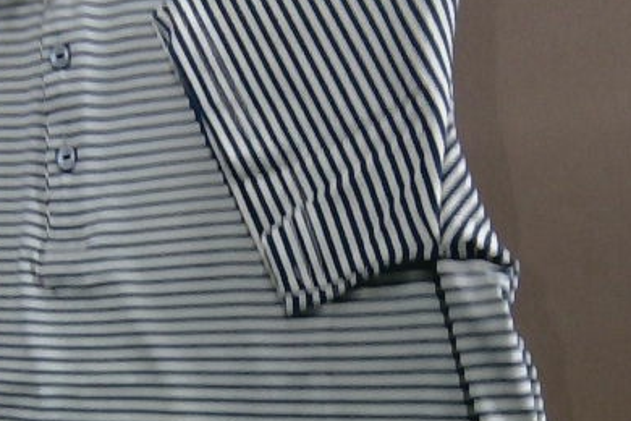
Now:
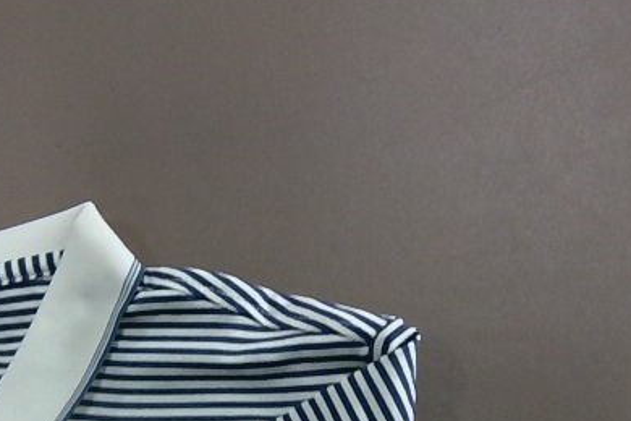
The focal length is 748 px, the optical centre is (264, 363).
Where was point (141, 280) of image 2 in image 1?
out of view
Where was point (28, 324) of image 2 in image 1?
out of view
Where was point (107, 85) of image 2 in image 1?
out of view
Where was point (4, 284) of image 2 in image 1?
out of view
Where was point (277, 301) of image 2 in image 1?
out of view
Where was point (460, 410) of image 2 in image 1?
out of view
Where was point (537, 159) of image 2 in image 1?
out of view
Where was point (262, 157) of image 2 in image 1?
out of view
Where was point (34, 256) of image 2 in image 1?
out of view
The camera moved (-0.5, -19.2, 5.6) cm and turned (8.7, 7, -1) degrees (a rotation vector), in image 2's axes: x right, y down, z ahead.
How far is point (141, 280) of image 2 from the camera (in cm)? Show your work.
Same point in image 1: out of view, so can't triangulate
Depth by eye ≈ 33.7 cm
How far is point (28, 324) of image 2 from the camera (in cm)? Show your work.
Same point in image 1: out of view, so can't triangulate
Depth by eye ≈ 34.7 cm
